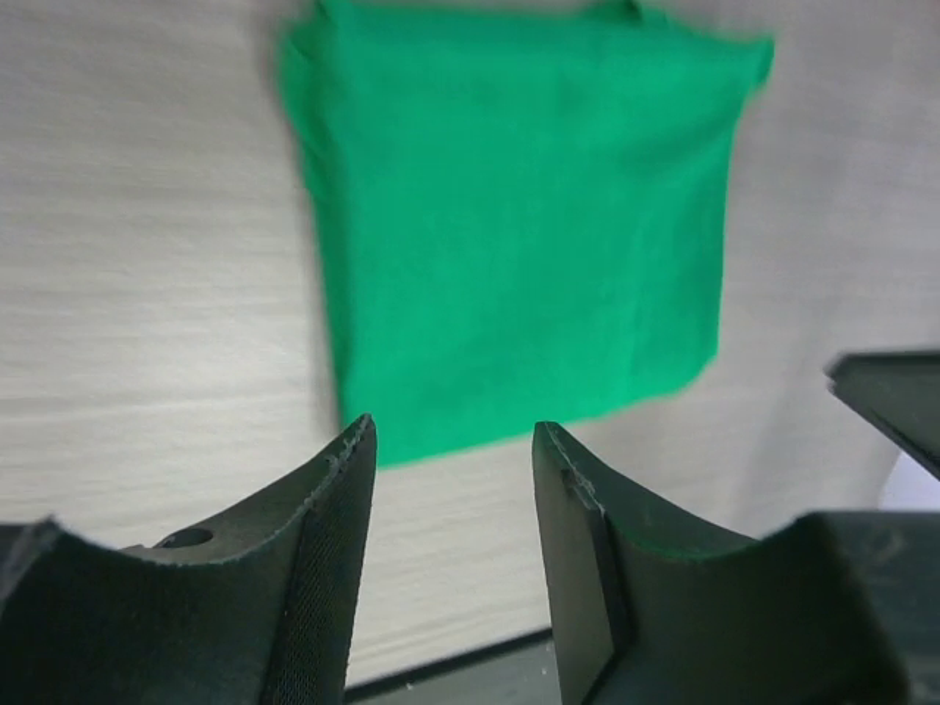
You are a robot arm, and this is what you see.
[INFO] jaw tips to the green cloth at <517, 169> forward along the gripper's pointing direction: 167 mm
[INFO] the green cloth at <517, 169> L-R distance from jaws: Right 27 mm
